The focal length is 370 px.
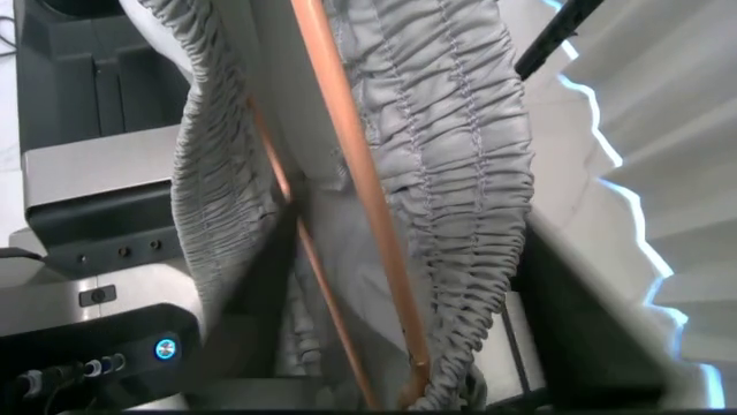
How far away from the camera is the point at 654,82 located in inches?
43.56

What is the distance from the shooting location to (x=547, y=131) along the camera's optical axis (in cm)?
128.8

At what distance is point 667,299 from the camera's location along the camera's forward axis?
3.694ft

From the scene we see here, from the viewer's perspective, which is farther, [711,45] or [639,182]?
[639,182]

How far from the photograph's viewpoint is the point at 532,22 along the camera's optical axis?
4.639ft

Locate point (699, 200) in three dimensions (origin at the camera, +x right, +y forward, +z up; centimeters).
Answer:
(94.9, 104.7, 2.3)

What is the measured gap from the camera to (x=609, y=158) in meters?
1.288

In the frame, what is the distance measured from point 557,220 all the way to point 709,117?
1.523 ft

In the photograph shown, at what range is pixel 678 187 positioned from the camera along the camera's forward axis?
1099 millimetres

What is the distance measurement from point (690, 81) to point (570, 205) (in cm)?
45.5

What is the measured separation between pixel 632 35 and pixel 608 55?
0.093m

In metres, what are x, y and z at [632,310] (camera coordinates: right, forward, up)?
(0.831, 1.150, -0.320)

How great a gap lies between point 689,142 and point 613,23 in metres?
0.430

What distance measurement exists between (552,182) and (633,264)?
14.46 inches

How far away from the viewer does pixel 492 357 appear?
104.0 cm

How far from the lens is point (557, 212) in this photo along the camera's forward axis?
1205 mm

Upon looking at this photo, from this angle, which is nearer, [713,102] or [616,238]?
[713,102]

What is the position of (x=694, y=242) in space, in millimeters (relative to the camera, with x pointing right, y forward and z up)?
(957, 1071, -101)

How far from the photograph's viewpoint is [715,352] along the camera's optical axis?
1028 mm

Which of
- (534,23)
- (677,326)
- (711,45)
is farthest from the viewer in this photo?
(534,23)

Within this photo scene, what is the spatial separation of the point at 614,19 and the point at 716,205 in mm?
626

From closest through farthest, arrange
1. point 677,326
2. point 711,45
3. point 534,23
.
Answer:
point 711,45, point 677,326, point 534,23
